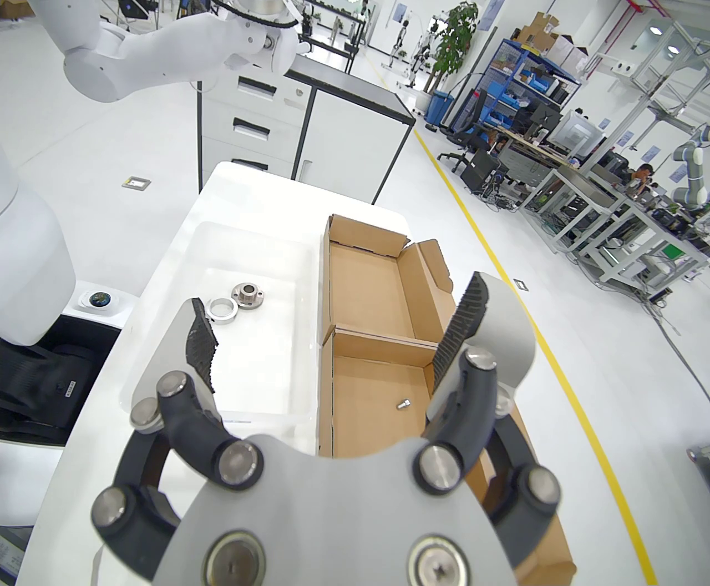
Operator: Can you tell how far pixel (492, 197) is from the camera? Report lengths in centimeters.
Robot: 356.6 cm
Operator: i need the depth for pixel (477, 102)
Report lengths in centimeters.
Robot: 386.6 cm
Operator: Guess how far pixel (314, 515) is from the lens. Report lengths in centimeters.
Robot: 4.9 cm
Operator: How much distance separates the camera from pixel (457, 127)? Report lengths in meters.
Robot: 4.518 m
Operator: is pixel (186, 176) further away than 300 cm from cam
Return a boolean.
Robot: false
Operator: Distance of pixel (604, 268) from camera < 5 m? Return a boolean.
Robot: true
